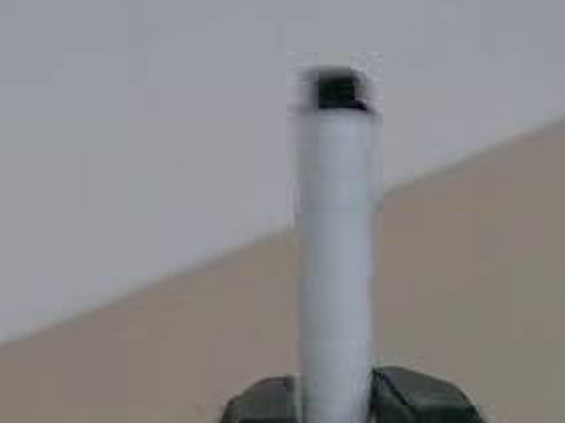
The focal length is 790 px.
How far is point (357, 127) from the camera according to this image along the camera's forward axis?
0.088m

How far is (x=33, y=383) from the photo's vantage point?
1.538ft

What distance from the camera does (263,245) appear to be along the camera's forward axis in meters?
0.607

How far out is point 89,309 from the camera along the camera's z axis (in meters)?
0.574

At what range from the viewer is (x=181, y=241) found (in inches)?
23.86

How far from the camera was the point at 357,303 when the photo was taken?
0.089 meters

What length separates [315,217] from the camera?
89 mm

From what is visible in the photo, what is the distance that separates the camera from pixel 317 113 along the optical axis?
0.290 feet

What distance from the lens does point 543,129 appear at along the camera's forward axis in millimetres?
757
